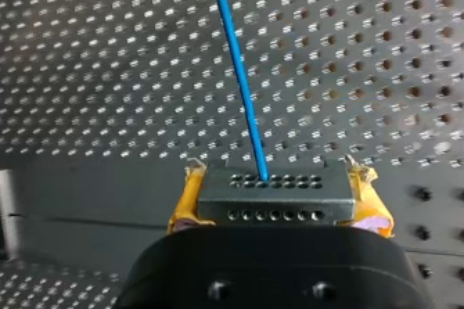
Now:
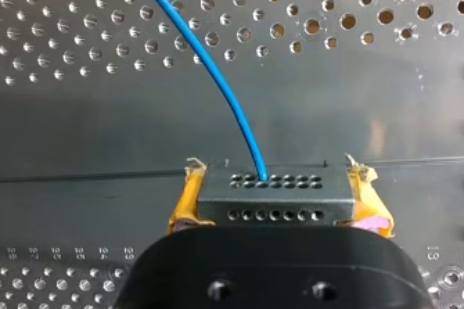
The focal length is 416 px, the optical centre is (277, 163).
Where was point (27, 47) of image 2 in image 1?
[104, 132]
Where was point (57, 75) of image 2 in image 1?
[125, 154]
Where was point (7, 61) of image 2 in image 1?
[89, 140]
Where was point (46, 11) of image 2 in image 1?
[121, 109]
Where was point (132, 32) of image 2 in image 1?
[181, 132]
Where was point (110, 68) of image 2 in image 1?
[163, 154]
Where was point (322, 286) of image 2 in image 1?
on the gripper
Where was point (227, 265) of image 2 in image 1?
on the gripper
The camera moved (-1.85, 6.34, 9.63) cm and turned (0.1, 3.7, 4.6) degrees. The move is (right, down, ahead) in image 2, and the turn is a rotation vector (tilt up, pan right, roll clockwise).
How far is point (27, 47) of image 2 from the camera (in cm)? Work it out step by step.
Match in image 1: (104, 132)
Lens distortion: small
Without the rotation = (104, 132) rotated by (-0.1, -3.7, -4.6) degrees = (70, 147)
Parallax in y = 147 - 47 = 100 px
Pixels from centre = 147 - 163 = -16 px
Depth = (focal length · move down - pixels from centre · move ahead) / parallax = (416 · 6.34 - (-16) · 9.63) / 100 = (2637.44 - (-154.08)) / 100 = 2791.52 / 100 = 27.9 cm
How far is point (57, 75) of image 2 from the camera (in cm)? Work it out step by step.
Match in image 1: (125, 154)
Lens distortion: small
Without the rotation = (125, 154) rotated by (-0.1, -3.7, -4.6) degrees = (94, 168)
Parallax in y = 168 - 75 = 93 px
Pixels from centre = 168 - 163 = 5 px
Depth = (focal length · move down - pixels from centre · move ahead) / parallax = (416 · 6.34 - 5 · 9.63) / 93 = (2637.44 - 48.15) / 93 = 2589.29 / 93 = 27.8 cm
